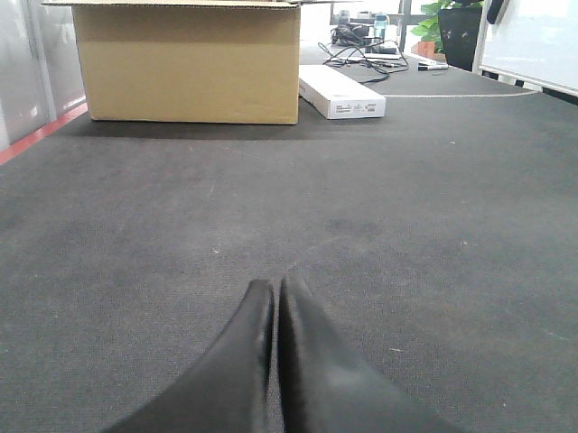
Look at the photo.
What's the as-the-crow-flies distance from the cardboard box at (185, 61) to the long white box at (342, 92)? (in inches)
Answer:
15.3
Find the distance between the cardboard box at (185, 61) and the camera. (in inches)
Answer:
36.2
What's the camera depth reading for the long white box at (342, 92)? (in inches)
Answer:
43.0
Please determine how far apart the spot at pixel (269, 191) and the spot at pixel (302, 143) are. (in inches)
Answer:
9.5
Is the spot at pixel (269, 191) more than 50 inches from where the picture was taken? Return a boolean.
Answer:
False
